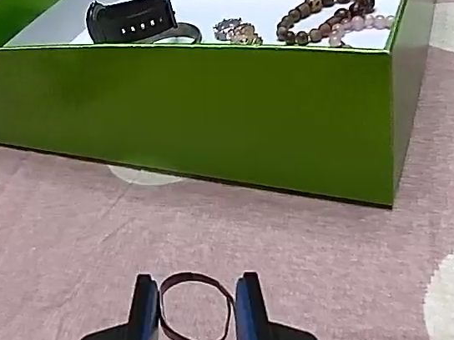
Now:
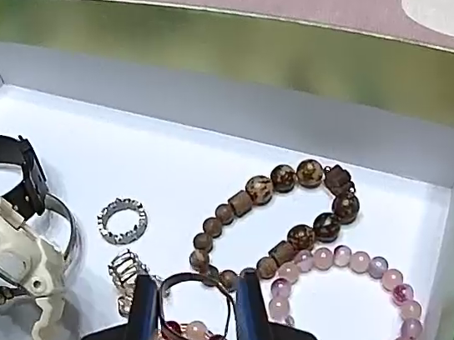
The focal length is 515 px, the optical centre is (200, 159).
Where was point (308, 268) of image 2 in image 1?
[350, 29]
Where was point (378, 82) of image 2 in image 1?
out of view
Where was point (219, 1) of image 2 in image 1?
out of view
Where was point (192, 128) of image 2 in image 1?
out of view
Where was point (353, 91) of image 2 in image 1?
out of view
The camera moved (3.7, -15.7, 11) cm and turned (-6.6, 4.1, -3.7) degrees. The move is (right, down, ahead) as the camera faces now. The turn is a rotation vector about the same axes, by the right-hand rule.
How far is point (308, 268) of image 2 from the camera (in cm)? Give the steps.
In image 1: (350, 29)
Lens distortion: too large to triangulate
Estimated depth ≈ 19.7 cm
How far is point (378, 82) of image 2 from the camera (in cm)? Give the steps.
In image 1: out of view, so can't triangulate
Estimated depth ≈ 18.9 cm
